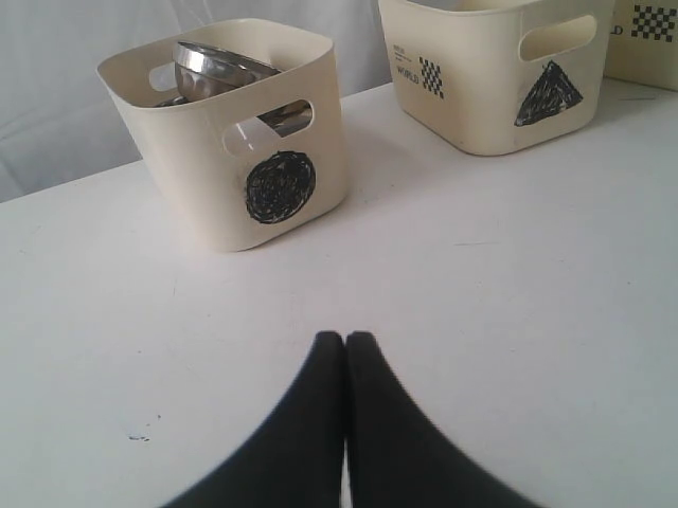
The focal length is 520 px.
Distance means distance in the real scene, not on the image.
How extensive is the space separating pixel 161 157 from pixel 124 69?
162 mm

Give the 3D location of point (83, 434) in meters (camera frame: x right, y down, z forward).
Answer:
(-0.157, 0.126, 0.325)

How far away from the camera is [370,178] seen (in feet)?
1.756

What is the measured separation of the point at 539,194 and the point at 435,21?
7.15 inches

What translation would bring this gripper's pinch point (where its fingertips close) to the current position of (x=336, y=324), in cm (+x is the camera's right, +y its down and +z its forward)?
(-0.3, 3.4, 24.5)

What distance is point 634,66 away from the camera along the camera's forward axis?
0.592 metres

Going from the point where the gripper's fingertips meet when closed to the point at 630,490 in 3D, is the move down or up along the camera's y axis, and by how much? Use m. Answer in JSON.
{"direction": "down", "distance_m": 0.089}

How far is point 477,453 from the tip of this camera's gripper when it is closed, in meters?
0.186

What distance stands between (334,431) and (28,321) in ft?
1.435

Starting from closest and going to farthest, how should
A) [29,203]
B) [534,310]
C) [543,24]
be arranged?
[534,310] → [543,24] → [29,203]

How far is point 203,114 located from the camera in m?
0.373

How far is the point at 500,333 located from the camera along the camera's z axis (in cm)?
33.3

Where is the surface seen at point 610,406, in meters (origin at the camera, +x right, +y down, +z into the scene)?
(0.145, 0.094, 0.280)

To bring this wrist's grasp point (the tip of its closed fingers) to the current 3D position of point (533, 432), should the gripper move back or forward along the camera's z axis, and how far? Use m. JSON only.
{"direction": "forward", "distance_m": 0.156}

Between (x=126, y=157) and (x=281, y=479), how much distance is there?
74.2 cm

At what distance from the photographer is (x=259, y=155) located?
0.415 m

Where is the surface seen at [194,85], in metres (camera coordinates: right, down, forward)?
(-0.125, -0.126, 0.455)

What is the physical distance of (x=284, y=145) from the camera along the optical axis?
0.424 metres

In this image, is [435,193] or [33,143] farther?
[33,143]

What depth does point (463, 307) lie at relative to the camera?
1.175 ft

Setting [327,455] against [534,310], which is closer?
[327,455]

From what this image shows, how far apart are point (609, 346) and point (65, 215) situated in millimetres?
547

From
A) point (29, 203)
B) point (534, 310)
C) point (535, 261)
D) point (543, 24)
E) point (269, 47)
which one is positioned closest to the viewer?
point (534, 310)

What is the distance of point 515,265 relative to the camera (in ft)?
1.265

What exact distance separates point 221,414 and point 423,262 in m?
0.183

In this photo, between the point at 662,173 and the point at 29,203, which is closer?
the point at 662,173

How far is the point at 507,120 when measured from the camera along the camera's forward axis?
49.2cm
